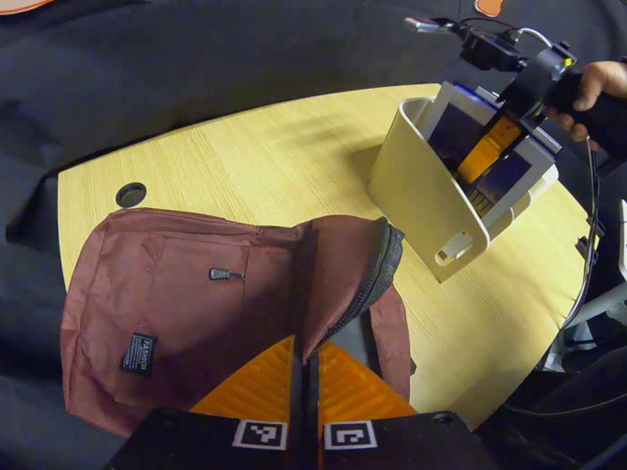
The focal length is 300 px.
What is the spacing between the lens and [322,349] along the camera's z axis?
128 millimetres

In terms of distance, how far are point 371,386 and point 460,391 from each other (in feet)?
1.181

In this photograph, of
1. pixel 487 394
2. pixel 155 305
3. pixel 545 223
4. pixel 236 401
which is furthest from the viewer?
pixel 545 223

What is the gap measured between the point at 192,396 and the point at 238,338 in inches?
3.46

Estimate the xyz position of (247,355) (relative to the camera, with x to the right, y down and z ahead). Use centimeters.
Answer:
(-6.8, 14.3, 27.8)

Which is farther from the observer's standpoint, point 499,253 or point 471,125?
point 499,253

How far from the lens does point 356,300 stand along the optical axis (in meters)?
0.144

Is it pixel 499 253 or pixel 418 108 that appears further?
pixel 499 253

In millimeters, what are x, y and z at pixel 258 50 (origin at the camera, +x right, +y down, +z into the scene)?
(-89, -351, 396)

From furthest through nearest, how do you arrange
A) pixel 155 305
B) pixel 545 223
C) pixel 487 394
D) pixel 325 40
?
pixel 545 223 → pixel 325 40 → pixel 487 394 → pixel 155 305

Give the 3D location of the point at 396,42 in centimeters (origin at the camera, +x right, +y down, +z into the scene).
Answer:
(19.1, -47.8, 49.9)

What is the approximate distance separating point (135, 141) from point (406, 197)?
0.524 metres

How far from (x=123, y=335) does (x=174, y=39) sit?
0.441m

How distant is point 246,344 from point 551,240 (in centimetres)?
69.4

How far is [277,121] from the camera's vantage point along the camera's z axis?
1.899 ft

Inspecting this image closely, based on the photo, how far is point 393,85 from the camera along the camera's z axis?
2.425ft

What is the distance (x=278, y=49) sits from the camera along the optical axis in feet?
1.352

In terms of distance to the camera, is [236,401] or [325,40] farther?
[325,40]

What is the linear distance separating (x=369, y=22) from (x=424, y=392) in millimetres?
696

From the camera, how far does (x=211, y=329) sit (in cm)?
28.0

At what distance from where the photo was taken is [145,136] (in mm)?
479

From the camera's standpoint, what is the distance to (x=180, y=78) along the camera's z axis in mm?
378

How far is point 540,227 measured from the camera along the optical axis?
54.6 centimetres
